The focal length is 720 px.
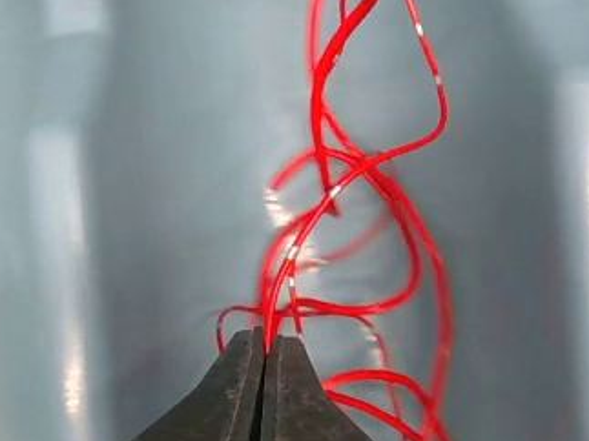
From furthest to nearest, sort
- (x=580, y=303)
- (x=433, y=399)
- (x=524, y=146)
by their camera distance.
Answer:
(x=433, y=399) > (x=524, y=146) > (x=580, y=303)

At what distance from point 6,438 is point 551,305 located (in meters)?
0.167

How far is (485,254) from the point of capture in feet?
0.685

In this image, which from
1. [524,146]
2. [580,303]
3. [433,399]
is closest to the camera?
[580,303]

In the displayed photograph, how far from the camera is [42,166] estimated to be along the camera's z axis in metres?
0.171

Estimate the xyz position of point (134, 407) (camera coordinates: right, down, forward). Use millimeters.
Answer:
(-40, 46, 174)

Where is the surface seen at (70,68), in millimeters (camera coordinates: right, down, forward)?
(-58, -39, 186)

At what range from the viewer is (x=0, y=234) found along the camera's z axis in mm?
226

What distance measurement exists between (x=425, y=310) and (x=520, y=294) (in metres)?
0.038

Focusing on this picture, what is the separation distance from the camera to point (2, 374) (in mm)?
221

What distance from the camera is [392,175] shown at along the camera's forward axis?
0.739ft

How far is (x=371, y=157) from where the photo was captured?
227 millimetres

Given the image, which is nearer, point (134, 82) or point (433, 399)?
point (134, 82)

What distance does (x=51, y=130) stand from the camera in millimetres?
173

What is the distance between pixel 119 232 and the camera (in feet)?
0.592

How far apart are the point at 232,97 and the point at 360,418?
0.108 metres

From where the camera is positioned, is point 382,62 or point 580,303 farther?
point 382,62

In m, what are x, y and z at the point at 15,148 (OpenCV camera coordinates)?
(-0.089, -0.023, 0.229)

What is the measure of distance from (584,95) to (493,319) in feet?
0.237

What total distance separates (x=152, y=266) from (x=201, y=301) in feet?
0.083

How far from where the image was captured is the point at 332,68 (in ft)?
0.754

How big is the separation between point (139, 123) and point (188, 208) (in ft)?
0.101
